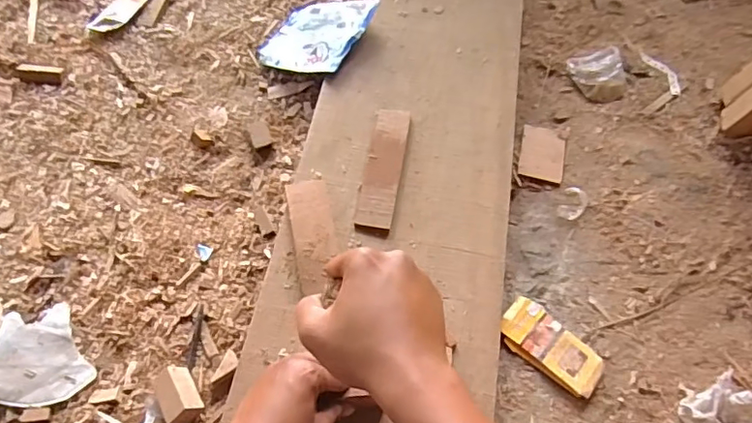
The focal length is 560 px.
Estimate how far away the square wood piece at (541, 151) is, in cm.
81.3
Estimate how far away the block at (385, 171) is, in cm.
72.7
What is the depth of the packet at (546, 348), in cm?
65.6
